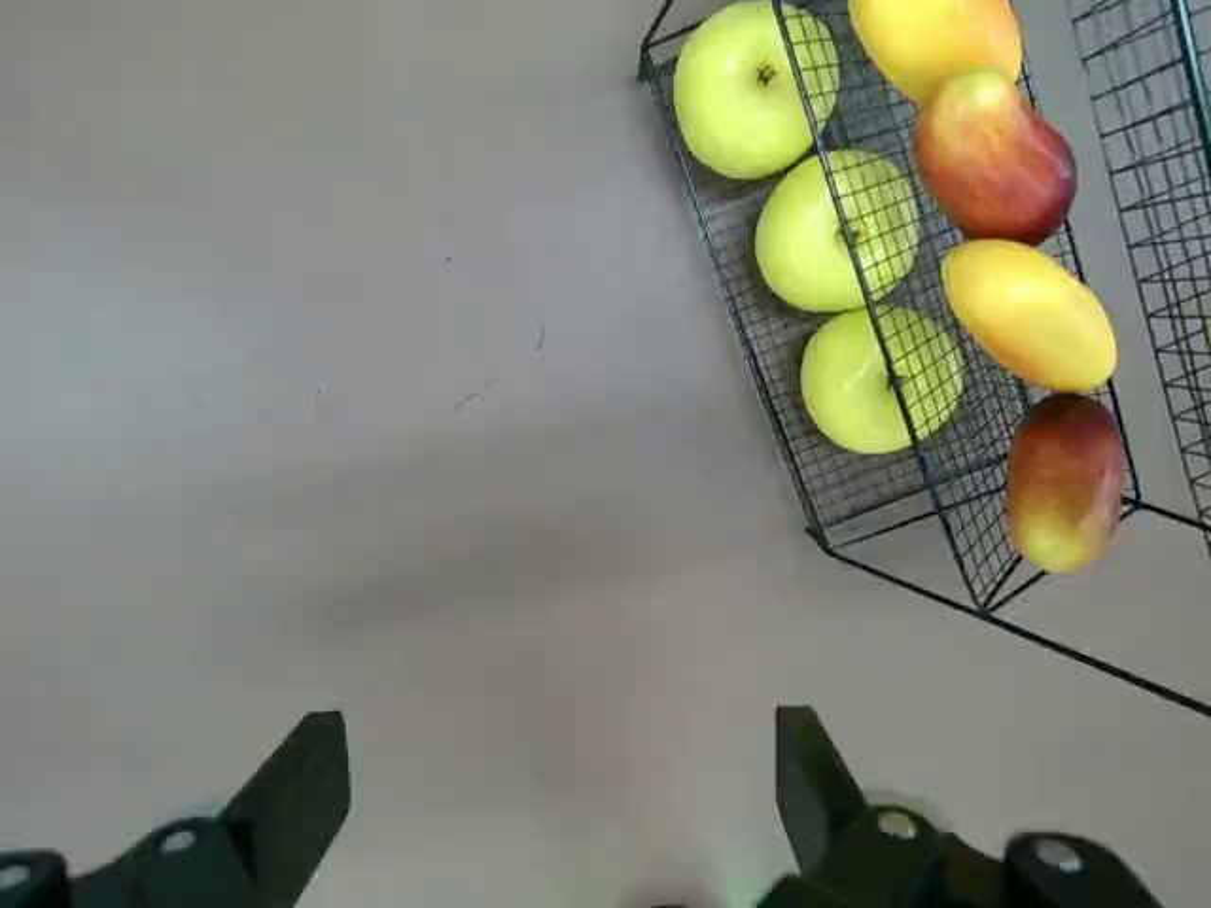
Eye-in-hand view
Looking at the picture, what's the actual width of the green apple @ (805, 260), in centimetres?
10.6 centimetres
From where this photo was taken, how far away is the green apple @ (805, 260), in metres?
0.493 metres
